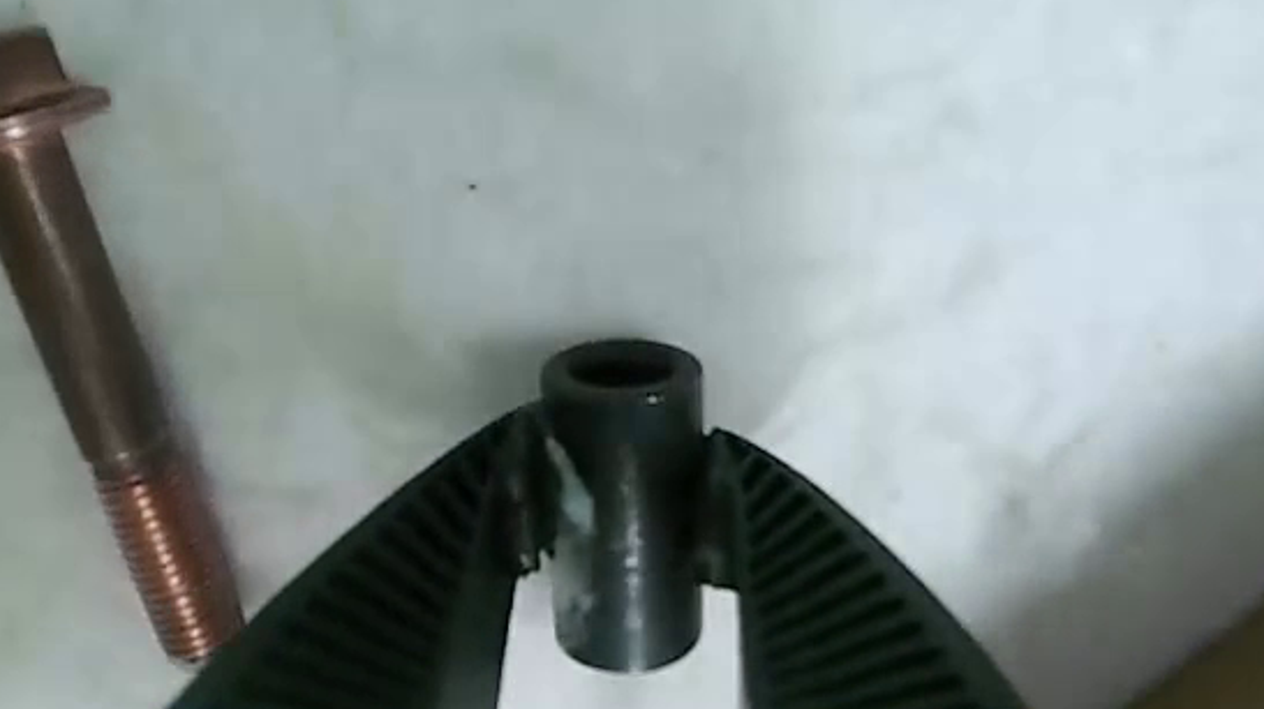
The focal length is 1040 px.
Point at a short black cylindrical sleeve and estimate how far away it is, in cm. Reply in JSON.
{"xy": [625, 504], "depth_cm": 12.0}
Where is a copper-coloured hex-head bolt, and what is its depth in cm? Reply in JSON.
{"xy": [72, 342], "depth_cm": 12.1}
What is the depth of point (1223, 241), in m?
0.140
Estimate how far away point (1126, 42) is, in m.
0.132
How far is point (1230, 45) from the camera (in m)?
0.133
